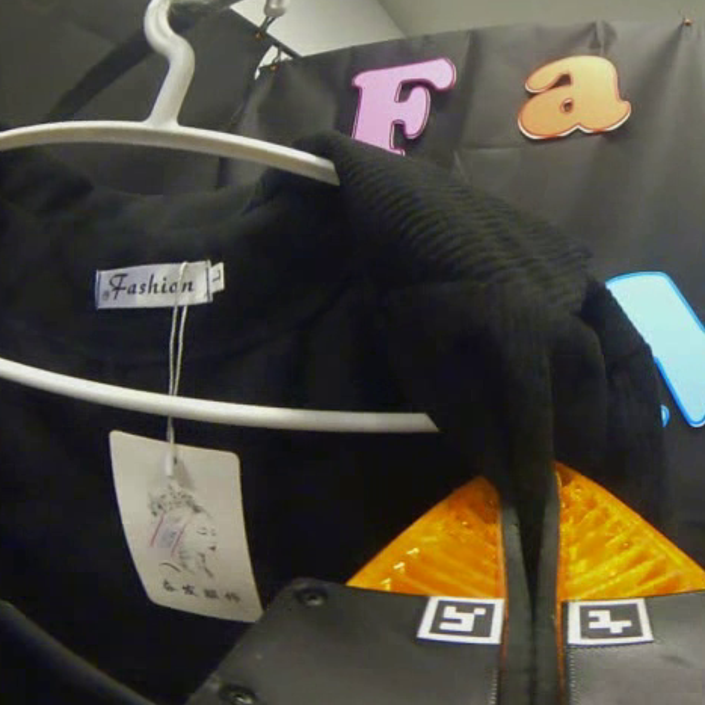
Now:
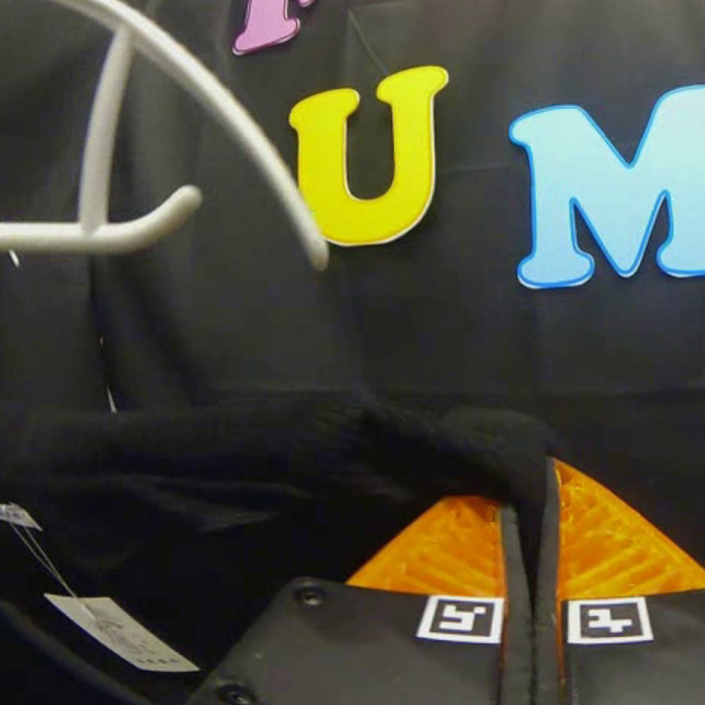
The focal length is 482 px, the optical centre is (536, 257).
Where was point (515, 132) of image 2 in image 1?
[607, 290]
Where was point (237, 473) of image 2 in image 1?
hidden
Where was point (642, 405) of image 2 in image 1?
[699, 538]
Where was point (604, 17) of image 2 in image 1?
[691, 183]
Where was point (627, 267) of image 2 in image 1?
[698, 419]
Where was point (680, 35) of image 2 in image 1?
out of view
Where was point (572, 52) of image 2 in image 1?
[661, 218]
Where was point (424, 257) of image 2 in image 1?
hidden
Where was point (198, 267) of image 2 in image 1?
hidden
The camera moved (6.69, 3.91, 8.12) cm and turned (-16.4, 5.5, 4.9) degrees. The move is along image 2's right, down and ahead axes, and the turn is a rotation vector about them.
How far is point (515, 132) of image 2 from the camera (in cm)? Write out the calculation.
Match in image 1: (607, 290)
Lens distortion: too large to triangulate
Estimated depth ≈ 67.9 cm
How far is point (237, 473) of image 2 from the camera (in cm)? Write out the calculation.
Match in image 1: hidden, so can't triangulate
Estimated depth ≈ 12.4 cm
